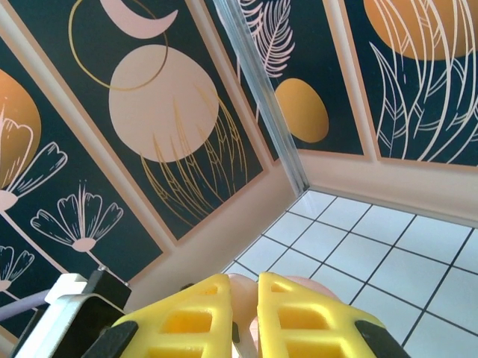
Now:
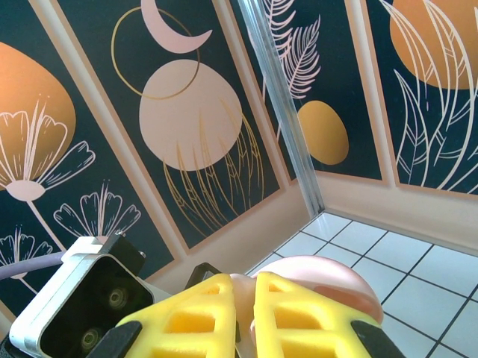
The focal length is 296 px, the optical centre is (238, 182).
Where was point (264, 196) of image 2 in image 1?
[247, 179]
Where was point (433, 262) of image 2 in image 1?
[416, 233]
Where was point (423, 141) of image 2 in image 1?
[402, 114]
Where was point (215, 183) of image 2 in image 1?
[197, 171]
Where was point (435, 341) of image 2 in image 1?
[421, 310]
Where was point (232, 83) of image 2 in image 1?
[205, 65]
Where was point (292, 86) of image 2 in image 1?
[267, 64]
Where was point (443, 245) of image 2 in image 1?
[425, 215]
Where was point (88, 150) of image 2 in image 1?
[59, 151]
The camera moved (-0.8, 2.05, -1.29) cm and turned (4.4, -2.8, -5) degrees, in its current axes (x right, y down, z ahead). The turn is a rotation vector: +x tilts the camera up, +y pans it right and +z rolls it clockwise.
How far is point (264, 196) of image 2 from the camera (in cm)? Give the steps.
Match in image 1: (247, 179)
Lens distortion: small
Corrected for the turn = (247, 179) rotated by (-4.4, 2.8, 5) degrees = (261, 203)
Disparity in y = 203 - 196 = 7 px, too small to triangulate
Depth by eye ≈ 82.7 cm
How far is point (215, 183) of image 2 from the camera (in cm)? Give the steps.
Match in image 1: (197, 171)
Lens distortion: small
Corrected for the turn = (197, 171) rotated by (-4.4, 2.8, 5) degrees = (212, 191)
Disparity in y = 191 - 183 = 8 px, too small to triangulate
Depth by eye ≈ 74.6 cm
